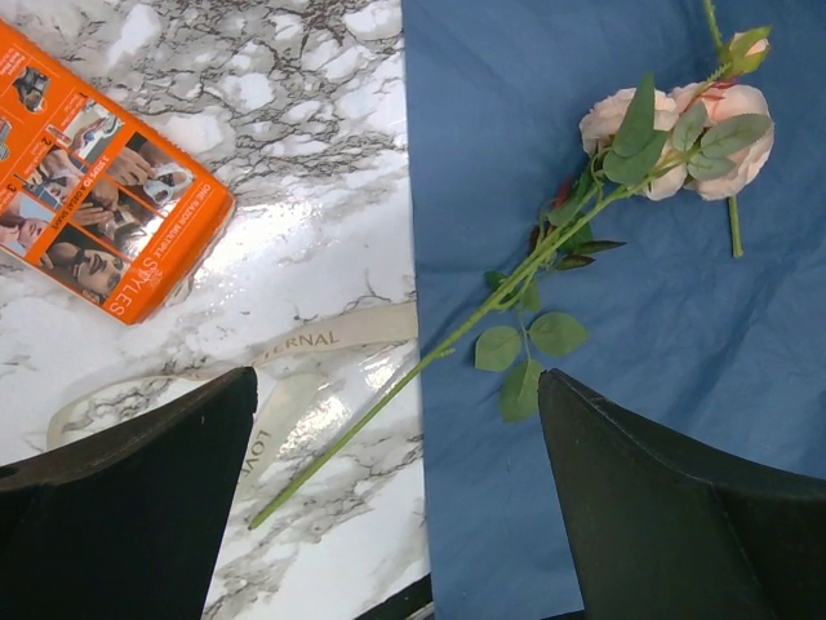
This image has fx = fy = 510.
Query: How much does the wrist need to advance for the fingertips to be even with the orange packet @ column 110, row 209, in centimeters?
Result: about 14.7 cm
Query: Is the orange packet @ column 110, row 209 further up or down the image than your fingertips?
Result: up
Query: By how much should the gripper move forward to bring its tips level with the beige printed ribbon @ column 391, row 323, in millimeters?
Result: about 139 mm
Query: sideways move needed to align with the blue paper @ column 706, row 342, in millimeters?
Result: 242 mm right
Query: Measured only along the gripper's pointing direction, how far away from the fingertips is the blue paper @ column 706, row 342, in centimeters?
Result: about 16.3 cm
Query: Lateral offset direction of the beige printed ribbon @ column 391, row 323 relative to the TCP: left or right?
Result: left
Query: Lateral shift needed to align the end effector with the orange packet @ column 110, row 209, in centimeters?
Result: 16.7 cm left
